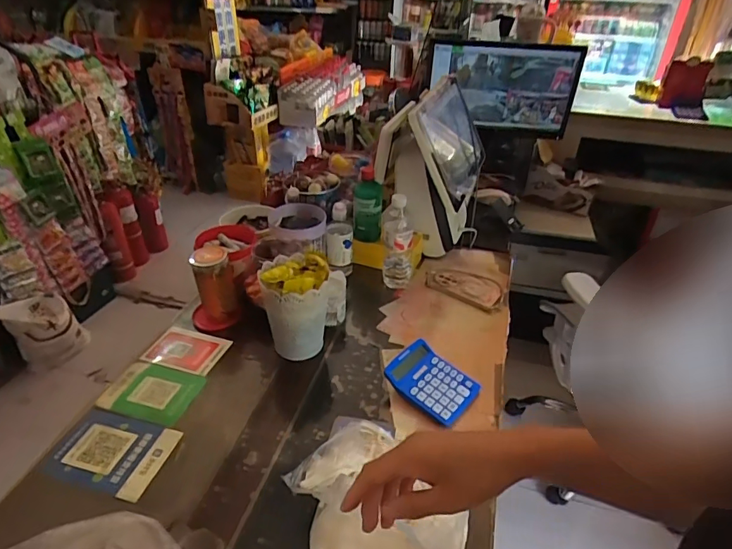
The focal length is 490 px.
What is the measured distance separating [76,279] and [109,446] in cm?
169.5

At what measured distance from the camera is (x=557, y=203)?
184.2cm

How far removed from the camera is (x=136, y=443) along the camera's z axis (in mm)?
782

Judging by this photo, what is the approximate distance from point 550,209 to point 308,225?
1078mm

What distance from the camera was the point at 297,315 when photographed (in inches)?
34.16

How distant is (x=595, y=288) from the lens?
1.272 meters

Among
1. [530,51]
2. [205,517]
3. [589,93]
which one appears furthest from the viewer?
[589,93]

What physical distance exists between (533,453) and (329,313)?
66.1cm

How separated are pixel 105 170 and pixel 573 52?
87.94 inches

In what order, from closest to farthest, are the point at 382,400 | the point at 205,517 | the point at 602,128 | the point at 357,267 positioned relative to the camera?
the point at 205,517
the point at 382,400
the point at 357,267
the point at 602,128

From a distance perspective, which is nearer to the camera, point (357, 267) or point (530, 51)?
point (357, 267)

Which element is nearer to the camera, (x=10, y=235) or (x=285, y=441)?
(x=285, y=441)

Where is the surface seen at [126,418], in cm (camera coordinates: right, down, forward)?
(-40.5, 24.4, 82.2)

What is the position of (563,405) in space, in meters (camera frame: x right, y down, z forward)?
(0.675, 0.447, 1.660)

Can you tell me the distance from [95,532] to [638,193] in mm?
2048

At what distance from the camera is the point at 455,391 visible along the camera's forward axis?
857 millimetres

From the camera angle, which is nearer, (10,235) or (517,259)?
(517,259)

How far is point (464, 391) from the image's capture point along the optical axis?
0.858m

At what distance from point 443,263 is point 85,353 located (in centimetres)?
179.6

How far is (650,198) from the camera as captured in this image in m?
1.917

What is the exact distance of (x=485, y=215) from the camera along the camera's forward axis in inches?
56.00

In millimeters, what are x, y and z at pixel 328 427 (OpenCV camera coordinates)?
(-64, 257, 817)

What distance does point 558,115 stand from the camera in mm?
1631
